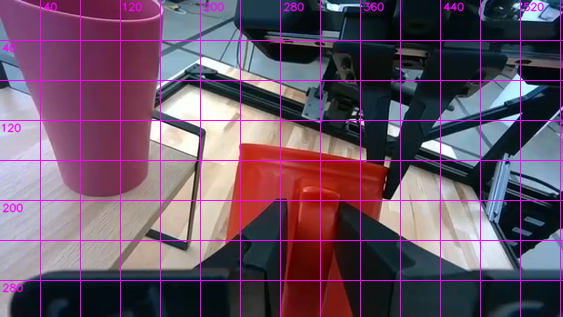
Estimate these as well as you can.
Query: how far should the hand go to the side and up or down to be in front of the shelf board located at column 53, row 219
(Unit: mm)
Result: 163 mm to the left, 44 mm down.
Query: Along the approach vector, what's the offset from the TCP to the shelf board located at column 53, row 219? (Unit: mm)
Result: 64 mm.
